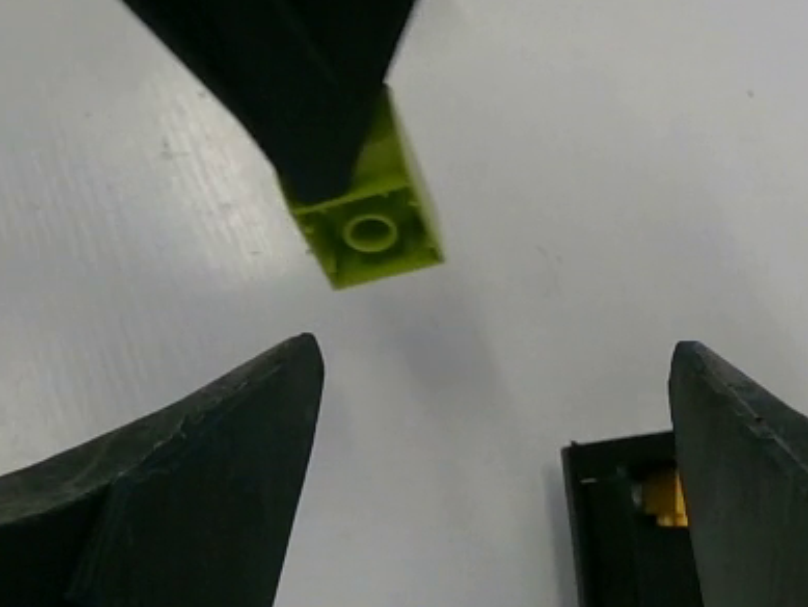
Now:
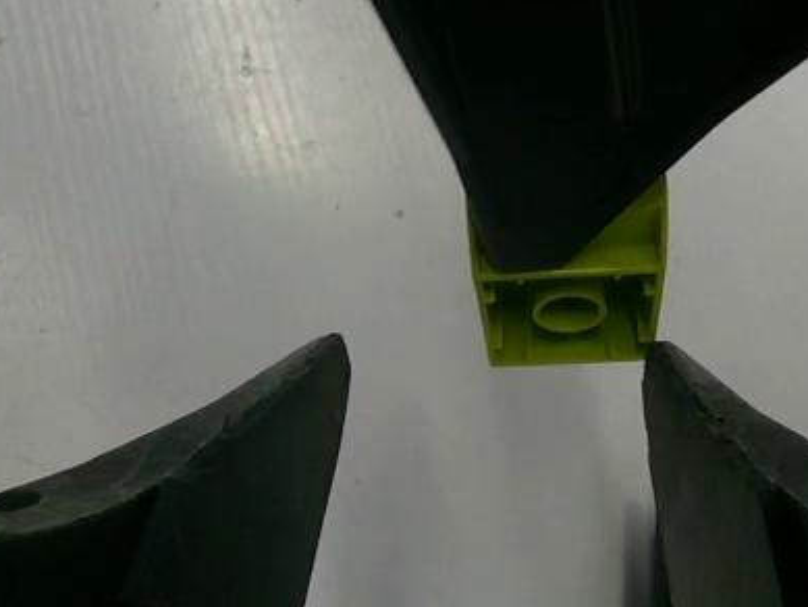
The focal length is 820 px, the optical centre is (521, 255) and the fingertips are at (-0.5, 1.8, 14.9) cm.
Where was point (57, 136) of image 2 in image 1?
[15, 228]
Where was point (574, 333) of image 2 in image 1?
[382, 251]
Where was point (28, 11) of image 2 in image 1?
out of view
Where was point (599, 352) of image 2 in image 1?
[406, 264]
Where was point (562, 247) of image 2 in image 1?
[335, 176]
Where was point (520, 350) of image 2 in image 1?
[353, 274]
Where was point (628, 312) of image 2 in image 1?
[414, 228]
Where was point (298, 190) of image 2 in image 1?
[221, 245]
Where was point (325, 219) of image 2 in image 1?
[247, 265]
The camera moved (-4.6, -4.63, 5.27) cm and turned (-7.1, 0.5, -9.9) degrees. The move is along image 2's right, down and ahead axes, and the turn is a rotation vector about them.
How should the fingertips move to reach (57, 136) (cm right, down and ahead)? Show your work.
Match in image 1: (15, 228)
Lens distortion: small
Corrected for the turn = (15, 228) rotated by (7.1, -0.5, 9.9) degrees = (17, 35)
Parallax in y = 35 - 136 = -101 px
Pixels from centre = 35 - 255 = -220 px
Depth = (focal length × move down - pixels from centre × move ahead) / parallax = (820 × (-4.63) - (-220) × 5.27) / (-101) = (-3796.6 - (-1159.4)) / (-101) = -2637.2 / (-101) = 26.1 cm
Right of the camera = (x - centre x) × depth / focal length = (57 - 521) × 26.1 / 820 = -14.8 cm
Down from the camera = (y - centre y) × depth / focal length = (136 - 255) × 26.1 / 820 = -3.8 cm
From the fingertips = (right, down, depth) - fingertips = (-14.8, -3.8, 26.1) - (-0.5, 1.8, 14.9) = (-14.3, -5.6, 11.2) cm
Between the fingers? no
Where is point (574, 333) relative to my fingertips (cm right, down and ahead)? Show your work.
Match in image 1: (382, 251)
Lens distortion: small
Corrected for the turn = (382, 251) rotated by (7.1, -0.5, 9.9) degrees = (385, 124)
Parallax in y = 124 - 333 = -209 px
Pixels from centre = 124 - 255 = -131 px
Depth = (focal length × move down - pixels from centre × move ahead) / parallax = (820 × (-4.63) - (-131) × 5.27) / (-209) = (-3796.6 - (-690.37)) / (-209) = -3106.23 / (-209) = 14.9 cm
Right of the camera = (x - centre x) × depth / focal length = (574 - 521) × 14.9 / 820 = 1.0 cm
Down from the camera = (y - centre y) × depth / focal length = (333 - 255) × 14.9 / 820 = 1.4 cm
From the fingertips = (right, down, depth) - fingertips = (1.0, 1.4, 14.9) - (-0.5, 1.8, 14.9) = (1.5, -0.4, 0.0) cm
Between the fingers? yes
